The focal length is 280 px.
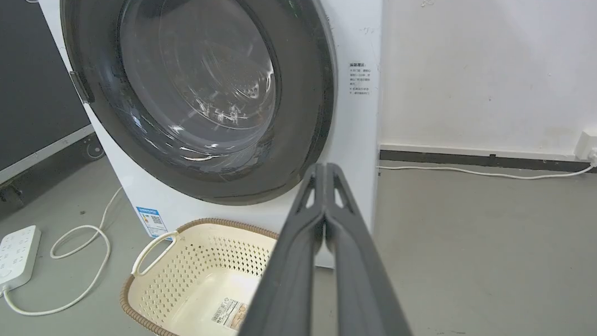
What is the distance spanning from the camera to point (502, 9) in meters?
0.696

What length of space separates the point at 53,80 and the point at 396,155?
4.505ft

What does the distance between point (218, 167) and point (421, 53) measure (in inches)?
27.98

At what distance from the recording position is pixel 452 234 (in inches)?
28.68

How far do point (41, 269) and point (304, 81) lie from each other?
3.097 ft

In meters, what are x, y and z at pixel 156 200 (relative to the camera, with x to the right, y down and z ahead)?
(-0.351, 0.079, 0.703)

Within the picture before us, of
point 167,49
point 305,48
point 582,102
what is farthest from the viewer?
point 582,102

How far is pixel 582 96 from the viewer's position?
74.5cm

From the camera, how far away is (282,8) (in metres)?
0.342

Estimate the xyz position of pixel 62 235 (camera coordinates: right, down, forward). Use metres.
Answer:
(-0.759, 0.218, 0.912)

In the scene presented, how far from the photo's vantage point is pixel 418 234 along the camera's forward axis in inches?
29.30

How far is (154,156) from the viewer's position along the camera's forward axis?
1.857 feet

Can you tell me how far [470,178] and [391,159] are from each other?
0.280 metres

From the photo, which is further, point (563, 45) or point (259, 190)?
point (563, 45)

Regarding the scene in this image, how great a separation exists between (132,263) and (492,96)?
1.186 m

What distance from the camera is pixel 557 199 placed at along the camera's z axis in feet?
2.533

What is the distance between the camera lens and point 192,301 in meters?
0.655

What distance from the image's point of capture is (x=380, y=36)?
350mm

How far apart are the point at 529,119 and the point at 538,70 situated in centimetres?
16.3

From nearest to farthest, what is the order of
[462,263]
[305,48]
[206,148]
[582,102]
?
[305,48]
[206,148]
[462,263]
[582,102]

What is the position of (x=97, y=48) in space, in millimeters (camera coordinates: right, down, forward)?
(-356, -212, 489)

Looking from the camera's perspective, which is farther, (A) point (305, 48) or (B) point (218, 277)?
(B) point (218, 277)

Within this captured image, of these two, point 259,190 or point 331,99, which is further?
point 259,190
